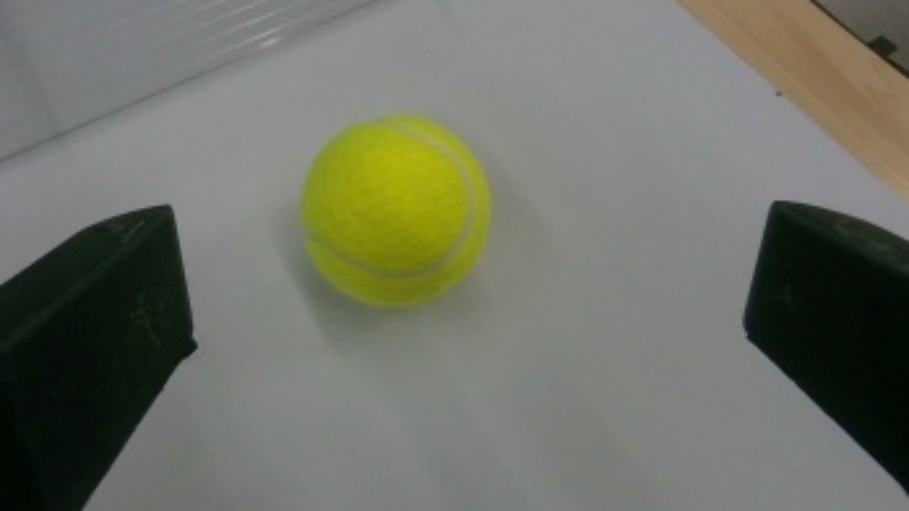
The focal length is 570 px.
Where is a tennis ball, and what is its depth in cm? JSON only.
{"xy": [394, 199], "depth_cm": 17.5}
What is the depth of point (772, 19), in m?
0.34
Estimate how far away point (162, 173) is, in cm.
24.5
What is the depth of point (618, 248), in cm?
24.2
